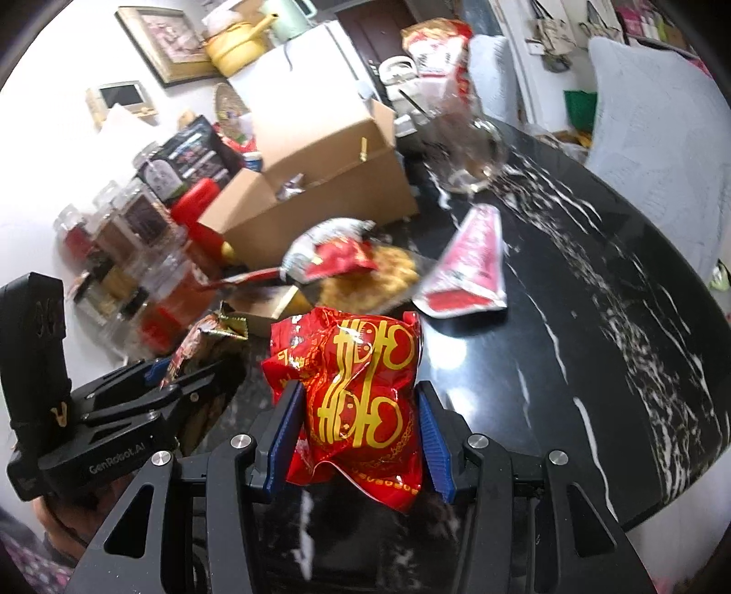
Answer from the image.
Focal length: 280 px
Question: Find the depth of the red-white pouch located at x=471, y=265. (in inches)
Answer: 8.4 inches.

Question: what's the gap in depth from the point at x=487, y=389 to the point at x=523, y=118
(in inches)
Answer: 50.7 inches.

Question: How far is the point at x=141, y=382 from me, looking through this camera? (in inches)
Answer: 6.0 inches.

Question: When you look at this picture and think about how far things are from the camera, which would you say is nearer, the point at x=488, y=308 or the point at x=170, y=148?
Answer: The point at x=488, y=308.

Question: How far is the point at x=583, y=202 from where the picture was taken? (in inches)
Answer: 8.3 inches.

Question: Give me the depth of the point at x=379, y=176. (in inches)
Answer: 10.8 inches.

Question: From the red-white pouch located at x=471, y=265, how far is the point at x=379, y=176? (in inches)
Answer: 5.6 inches.

